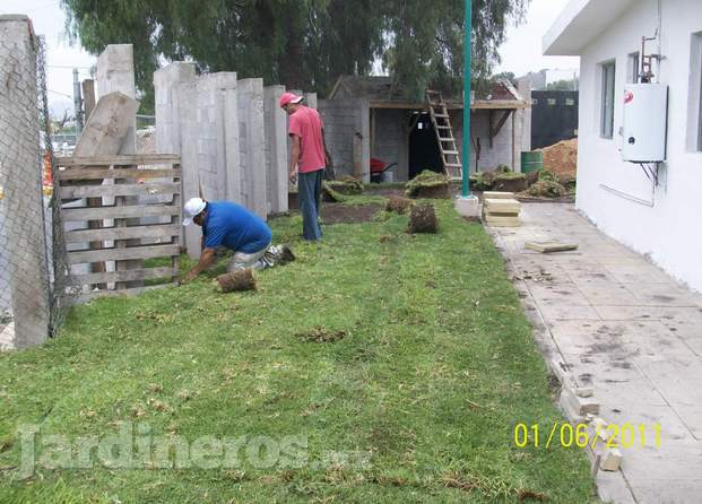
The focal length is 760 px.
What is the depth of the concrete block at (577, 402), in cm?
432.8
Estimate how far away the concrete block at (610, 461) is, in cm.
380.3
